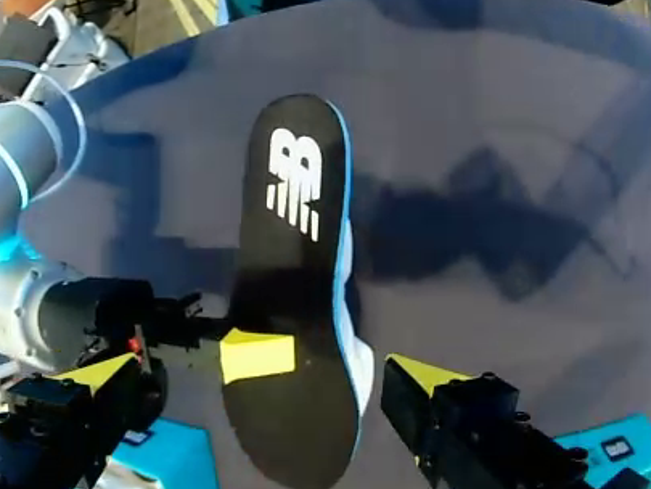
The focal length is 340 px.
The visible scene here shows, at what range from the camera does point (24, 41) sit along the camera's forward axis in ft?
2.483

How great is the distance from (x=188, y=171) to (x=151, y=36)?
4.468ft

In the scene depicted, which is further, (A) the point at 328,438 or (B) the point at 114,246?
(B) the point at 114,246

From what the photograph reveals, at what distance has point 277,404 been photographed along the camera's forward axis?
19.4 centimetres

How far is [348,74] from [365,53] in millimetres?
38

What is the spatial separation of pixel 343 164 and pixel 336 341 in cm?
9.3

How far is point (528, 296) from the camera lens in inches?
14.79

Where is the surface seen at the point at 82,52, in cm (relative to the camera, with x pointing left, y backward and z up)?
(100.2, -100.8, 83.6)

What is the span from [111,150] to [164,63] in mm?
175

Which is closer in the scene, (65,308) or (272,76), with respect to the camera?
(65,308)

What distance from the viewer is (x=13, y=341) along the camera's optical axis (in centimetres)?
17.4

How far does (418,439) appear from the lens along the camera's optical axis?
0.075 meters

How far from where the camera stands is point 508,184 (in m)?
0.370

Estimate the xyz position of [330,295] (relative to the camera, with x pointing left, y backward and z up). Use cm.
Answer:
(-0.3, -17.6, -2.6)

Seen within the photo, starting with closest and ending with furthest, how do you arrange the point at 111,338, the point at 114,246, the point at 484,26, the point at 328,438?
1. the point at 111,338
2. the point at 328,438
3. the point at 484,26
4. the point at 114,246

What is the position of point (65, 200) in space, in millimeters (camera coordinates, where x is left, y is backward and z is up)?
(496, -512, 83)

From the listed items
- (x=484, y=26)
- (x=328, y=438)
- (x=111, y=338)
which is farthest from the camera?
(x=484, y=26)

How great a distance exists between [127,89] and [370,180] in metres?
0.429

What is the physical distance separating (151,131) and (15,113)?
259 mm

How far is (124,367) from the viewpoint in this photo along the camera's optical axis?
88 millimetres

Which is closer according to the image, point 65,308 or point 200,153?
point 65,308

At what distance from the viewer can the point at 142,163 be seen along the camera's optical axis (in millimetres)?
465

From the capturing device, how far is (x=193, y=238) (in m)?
0.457
